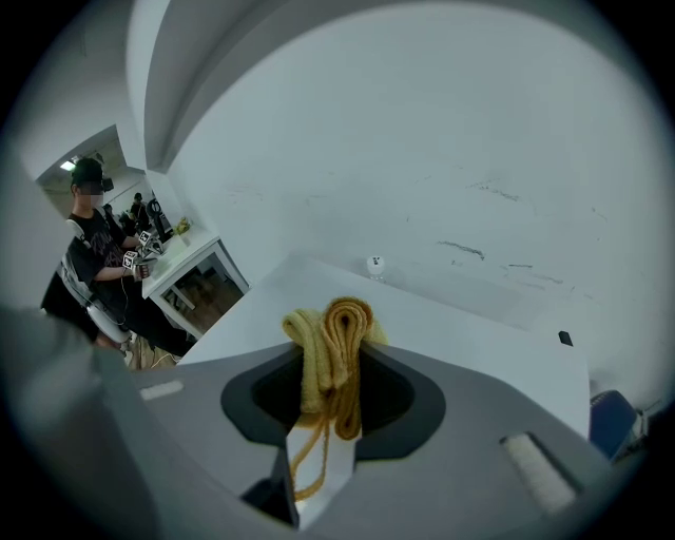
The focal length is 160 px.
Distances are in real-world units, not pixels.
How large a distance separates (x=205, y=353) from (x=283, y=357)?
0.132m

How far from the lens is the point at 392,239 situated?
0.893 feet

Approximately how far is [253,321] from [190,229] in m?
1.591

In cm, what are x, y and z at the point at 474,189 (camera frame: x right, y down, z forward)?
(17.6, -9.8, 15.7)

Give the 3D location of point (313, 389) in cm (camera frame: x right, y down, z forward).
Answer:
(-1.4, 7.1, 7.7)

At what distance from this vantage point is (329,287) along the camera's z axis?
0.592ft

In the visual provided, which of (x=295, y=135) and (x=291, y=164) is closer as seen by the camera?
(x=295, y=135)

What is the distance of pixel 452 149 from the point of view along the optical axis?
0.472 feet

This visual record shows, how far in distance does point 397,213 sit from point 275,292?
0.213m

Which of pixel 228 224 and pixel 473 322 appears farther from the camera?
pixel 228 224

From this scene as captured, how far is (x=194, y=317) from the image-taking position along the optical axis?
135.5cm

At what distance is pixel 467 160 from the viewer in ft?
0.465

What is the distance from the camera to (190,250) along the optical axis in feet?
2.625

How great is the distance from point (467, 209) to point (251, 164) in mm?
469

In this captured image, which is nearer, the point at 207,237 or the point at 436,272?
the point at 436,272

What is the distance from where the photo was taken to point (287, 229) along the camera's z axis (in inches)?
16.62

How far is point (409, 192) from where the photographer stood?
0.209 metres

